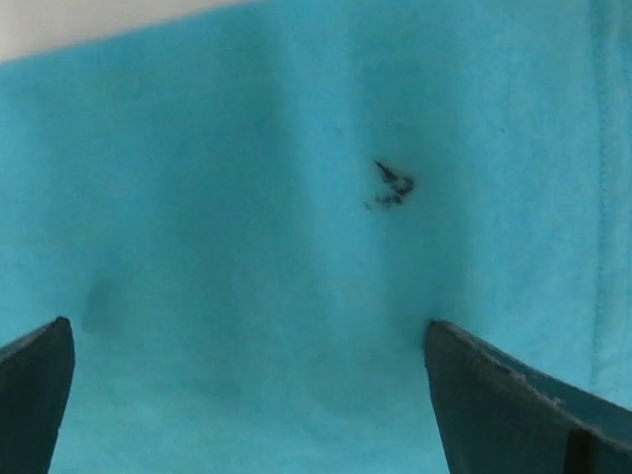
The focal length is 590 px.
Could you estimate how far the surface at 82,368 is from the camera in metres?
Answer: 0.158
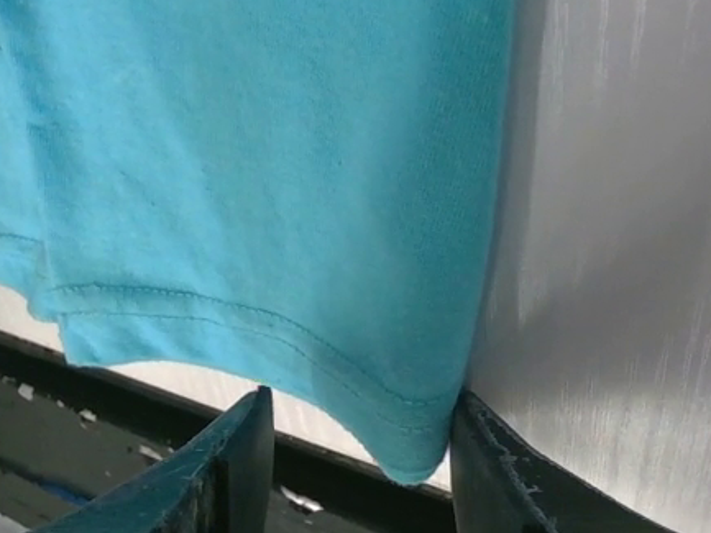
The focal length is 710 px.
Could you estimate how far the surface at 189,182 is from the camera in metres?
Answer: 0.146
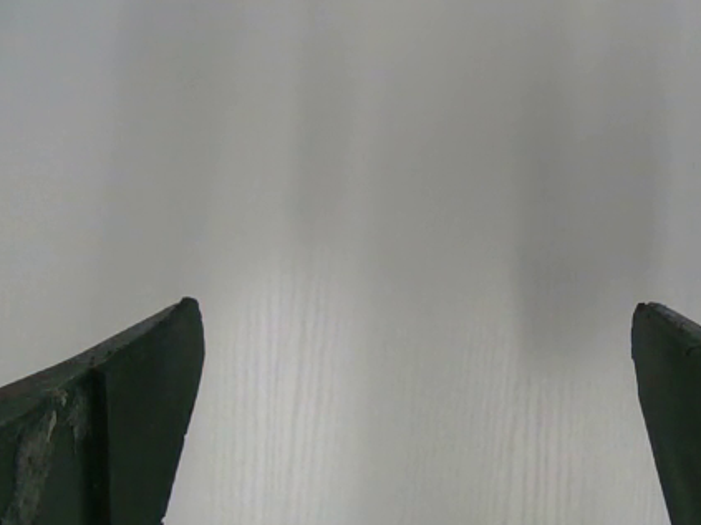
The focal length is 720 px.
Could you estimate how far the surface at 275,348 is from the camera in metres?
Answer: 0.348
